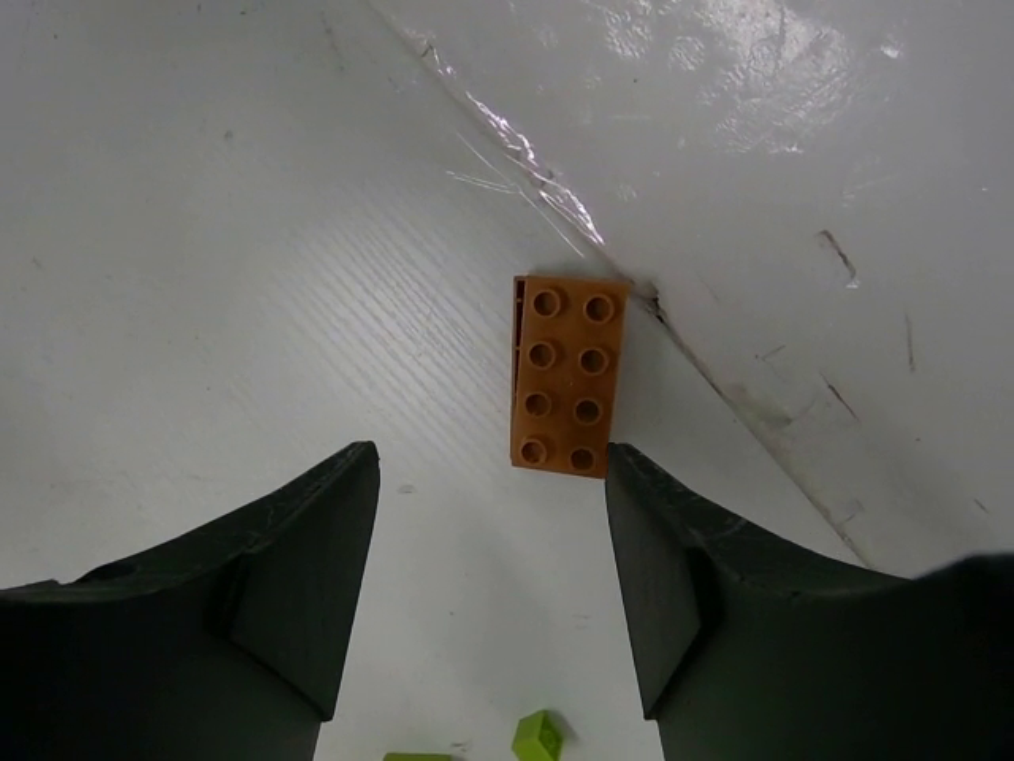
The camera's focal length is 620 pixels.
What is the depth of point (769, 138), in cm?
18.4
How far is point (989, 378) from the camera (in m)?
0.184
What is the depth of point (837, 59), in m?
0.175
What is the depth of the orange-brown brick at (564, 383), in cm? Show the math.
True size ≈ 6.0 cm
Endpoints: (559, 471), (572, 279)
Size in the image = √((572 − 559)² + (471 − 279)²) = 192 px
Depth = focal length × true size / size in the image = 620 × 6.0 / 192 = 19.4 cm
